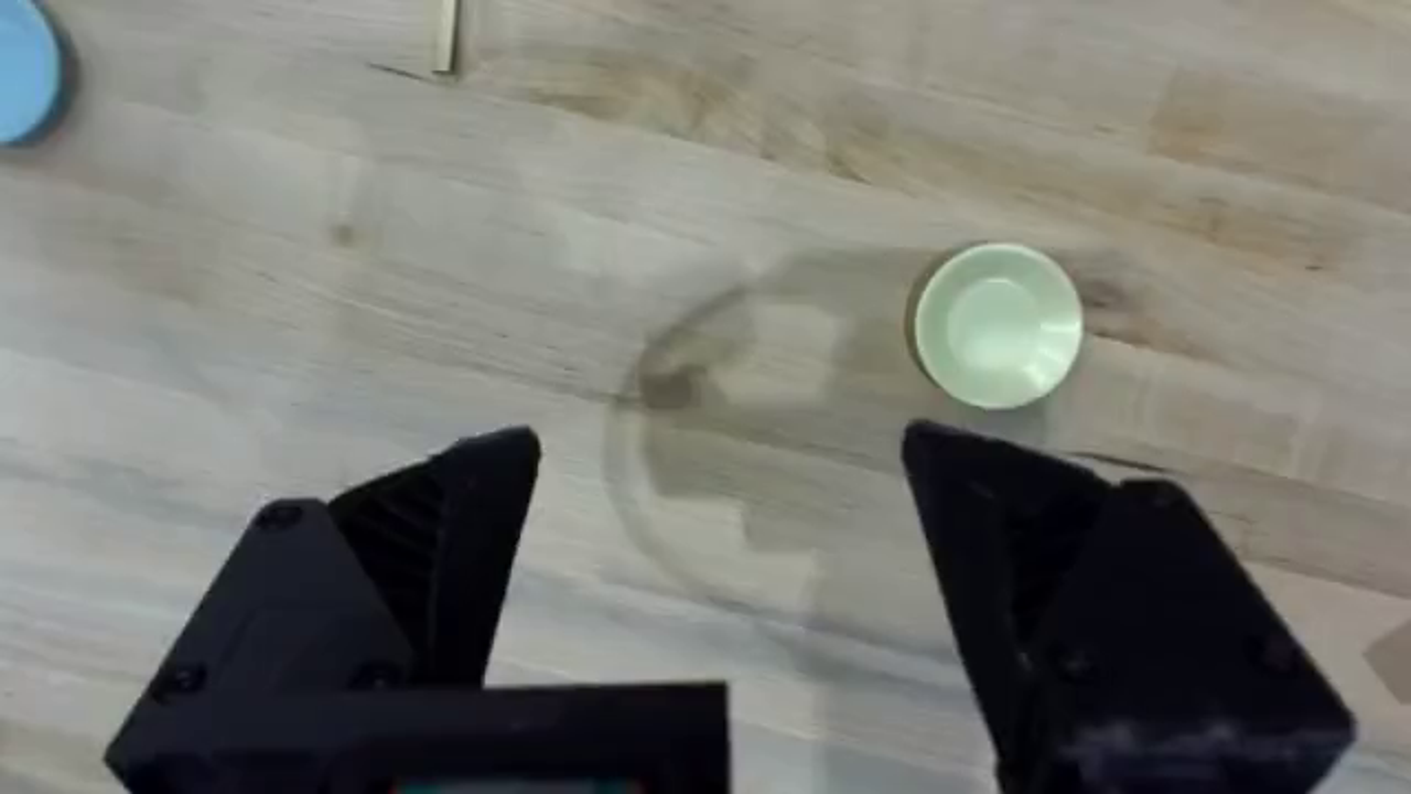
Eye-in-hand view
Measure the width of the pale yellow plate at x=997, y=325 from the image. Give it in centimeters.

8.4cm.

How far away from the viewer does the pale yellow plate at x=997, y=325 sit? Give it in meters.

0.391m.

